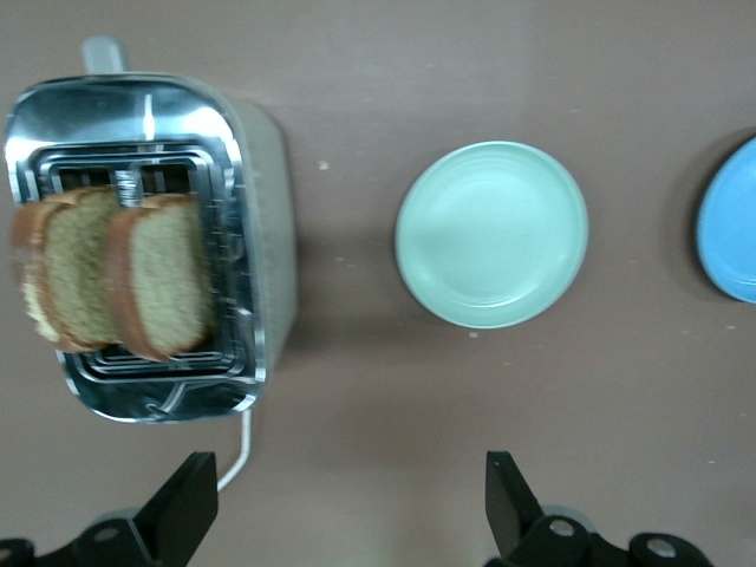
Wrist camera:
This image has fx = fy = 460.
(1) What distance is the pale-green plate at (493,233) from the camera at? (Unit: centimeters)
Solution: 49.7 centimeters
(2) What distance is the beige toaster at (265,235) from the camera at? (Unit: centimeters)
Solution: 34.7 centimeters
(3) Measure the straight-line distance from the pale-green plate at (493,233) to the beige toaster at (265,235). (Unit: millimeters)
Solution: 259 millimeters
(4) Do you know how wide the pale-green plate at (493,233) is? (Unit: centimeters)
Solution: 20.3 centimeters
